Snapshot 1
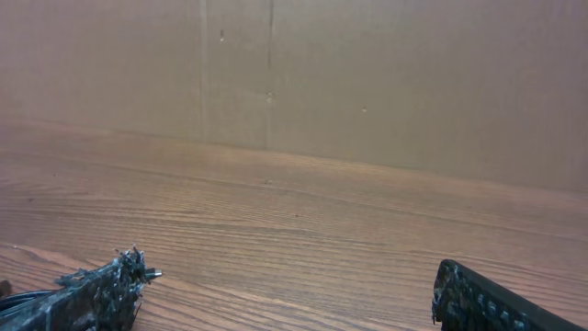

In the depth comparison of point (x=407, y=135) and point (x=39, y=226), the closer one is point (x=39, y=226).
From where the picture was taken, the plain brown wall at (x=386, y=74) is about 55.9 cm away.
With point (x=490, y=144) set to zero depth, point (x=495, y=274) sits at -21.3 cm.
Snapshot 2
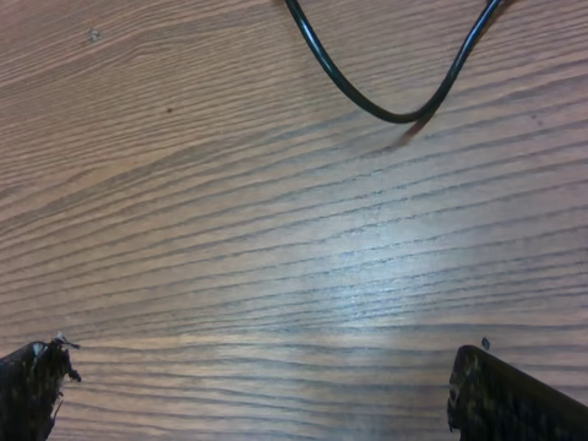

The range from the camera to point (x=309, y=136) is 23.9 cm.
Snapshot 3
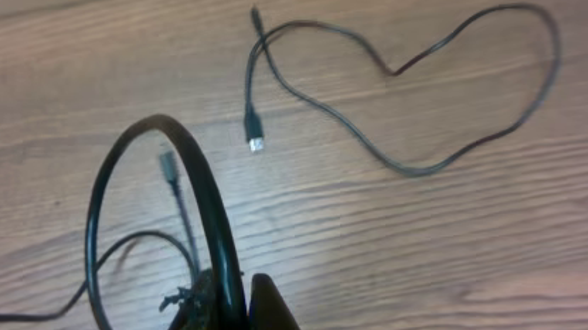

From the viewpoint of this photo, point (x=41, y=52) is 47.4 cm away.
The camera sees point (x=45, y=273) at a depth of 42.7 cm.
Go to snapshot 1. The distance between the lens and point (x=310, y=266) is 35.0 cm.
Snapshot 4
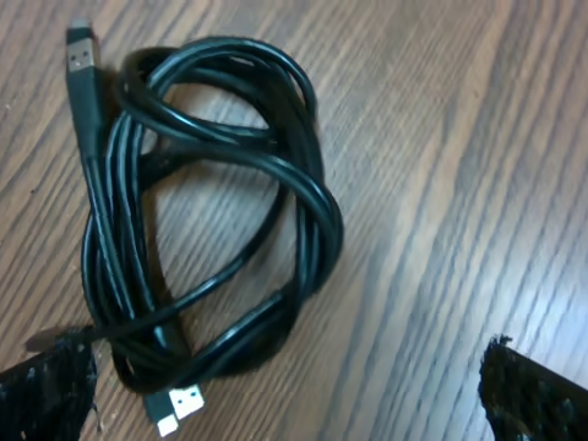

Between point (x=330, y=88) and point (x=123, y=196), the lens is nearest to point (x=123, y=196).
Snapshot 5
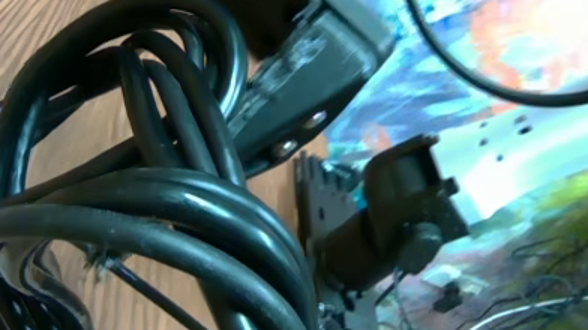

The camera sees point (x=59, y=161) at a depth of 38.4 cm.
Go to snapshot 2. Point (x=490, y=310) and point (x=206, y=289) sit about 15.1 cm from each other.
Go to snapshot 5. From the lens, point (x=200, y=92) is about 9.0 cm away.
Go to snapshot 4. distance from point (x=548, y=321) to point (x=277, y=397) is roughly 12.3 cm
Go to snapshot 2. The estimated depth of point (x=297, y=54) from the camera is 25.2 cm.
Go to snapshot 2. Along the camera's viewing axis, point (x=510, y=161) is 21.0 cm out.
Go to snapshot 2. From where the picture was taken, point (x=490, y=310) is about 19.8 cm away.
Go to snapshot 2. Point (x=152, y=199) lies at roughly 25.6 cm from the camera.
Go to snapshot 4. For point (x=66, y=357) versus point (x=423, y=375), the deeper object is point (x=423, y=375).
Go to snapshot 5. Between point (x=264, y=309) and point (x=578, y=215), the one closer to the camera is point (x=264, y=309).
